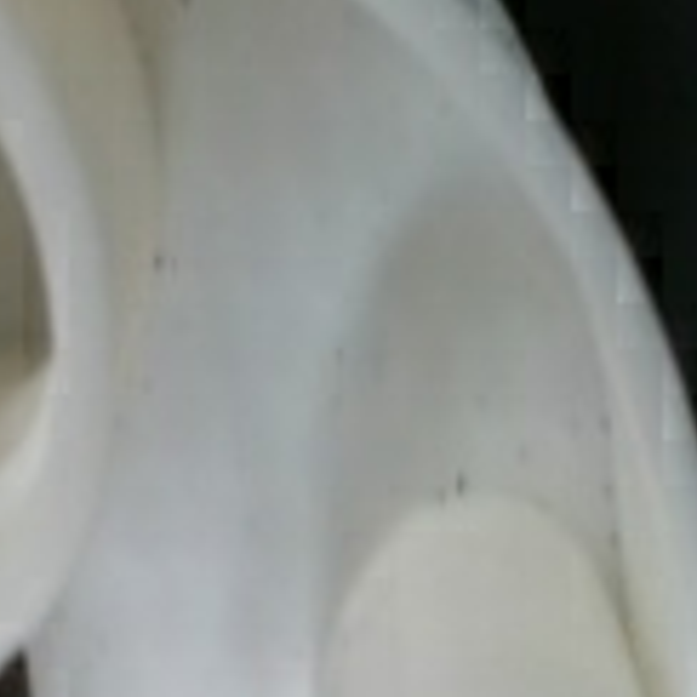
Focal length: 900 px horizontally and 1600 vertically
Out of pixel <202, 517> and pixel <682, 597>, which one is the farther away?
pixel <202, 517>
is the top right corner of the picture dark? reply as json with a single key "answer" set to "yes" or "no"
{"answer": "yes"}
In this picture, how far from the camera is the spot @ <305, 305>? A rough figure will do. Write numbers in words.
eighty-four millimetres
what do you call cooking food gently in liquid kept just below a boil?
simmering
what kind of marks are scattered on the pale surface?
small dark specks
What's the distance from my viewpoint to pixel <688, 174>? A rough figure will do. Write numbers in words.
eighty-nine millimetres
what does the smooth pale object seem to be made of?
white plastic, by the look of it
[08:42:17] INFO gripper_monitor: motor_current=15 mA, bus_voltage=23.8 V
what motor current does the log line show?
15 mA
